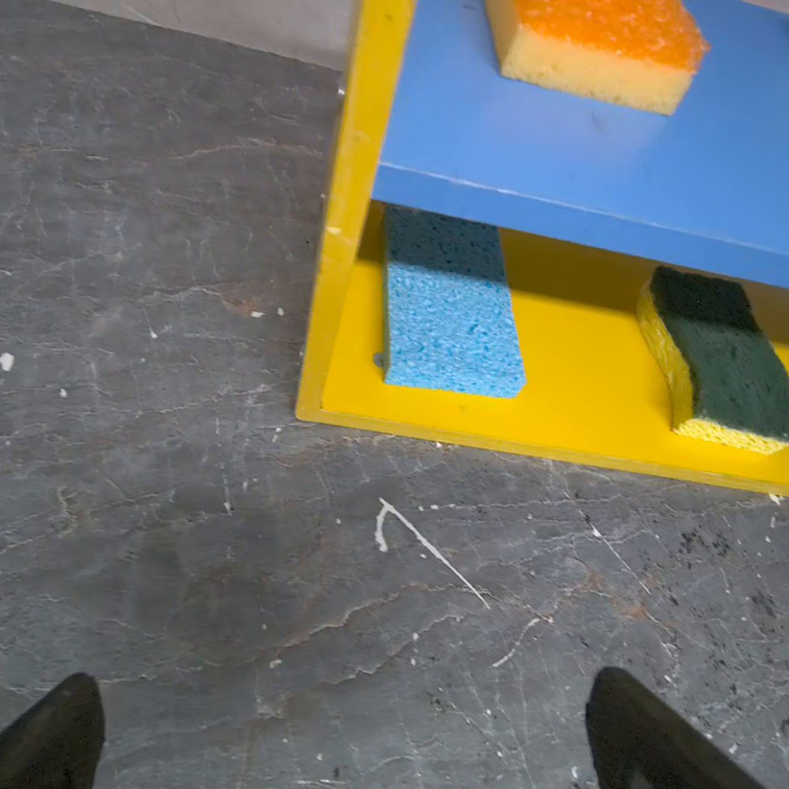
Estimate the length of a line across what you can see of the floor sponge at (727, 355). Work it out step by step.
Real size ≈ 6.6 cm
Opposite edges: (665, 375), (769, 343)
Size in the image = √((769 − 665)² + (375 − 343)²) = 109 px
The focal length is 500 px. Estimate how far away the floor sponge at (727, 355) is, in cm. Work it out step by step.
Depth = focal length × real size / size in the image = 500 × 6.6 / 109 = 30.3 cm
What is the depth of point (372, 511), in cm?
25.0
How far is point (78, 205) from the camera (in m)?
0.312
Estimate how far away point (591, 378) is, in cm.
30.1
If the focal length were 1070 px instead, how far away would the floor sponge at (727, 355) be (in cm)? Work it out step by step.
Depth = focal length × real size / size in the image = 1070 × 6.6 / 109 = 64.8 cm
